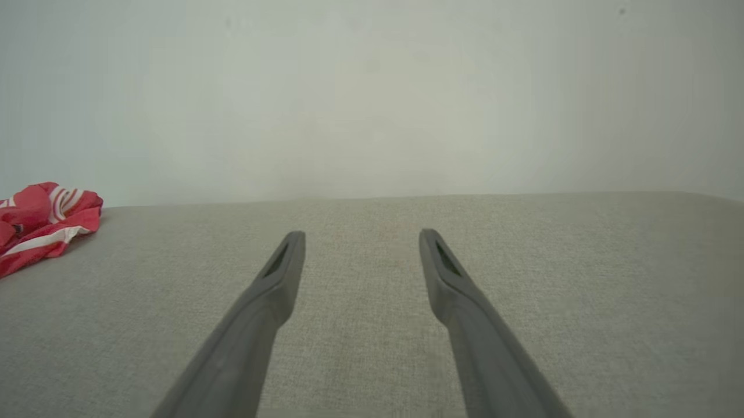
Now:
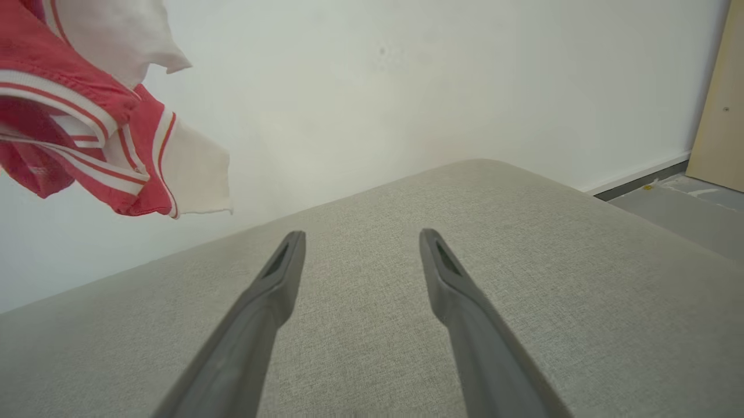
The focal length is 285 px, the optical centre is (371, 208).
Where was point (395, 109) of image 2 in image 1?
[608, 95]
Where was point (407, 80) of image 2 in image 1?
[643, 59]
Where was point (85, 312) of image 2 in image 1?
[199, 243]
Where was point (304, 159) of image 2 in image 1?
[461, 131]
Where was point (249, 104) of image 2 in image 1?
[422, 47]
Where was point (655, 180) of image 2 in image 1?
out of view
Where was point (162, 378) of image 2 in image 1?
[284, 404]
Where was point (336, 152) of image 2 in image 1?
[504, 133]
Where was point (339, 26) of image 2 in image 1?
out of view
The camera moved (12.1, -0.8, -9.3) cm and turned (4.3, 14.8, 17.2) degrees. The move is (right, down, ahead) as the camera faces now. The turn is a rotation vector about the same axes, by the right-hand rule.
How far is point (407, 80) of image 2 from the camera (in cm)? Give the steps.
In image 1: (643, 59)
Lens distortion: too large to triangulate
Estimated depth ~ 55.3 cm
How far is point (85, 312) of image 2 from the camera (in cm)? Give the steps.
In image 1: (199, 243)
Lens distortion: too large to triangulate
Estimated depth ~ 32.9 cm
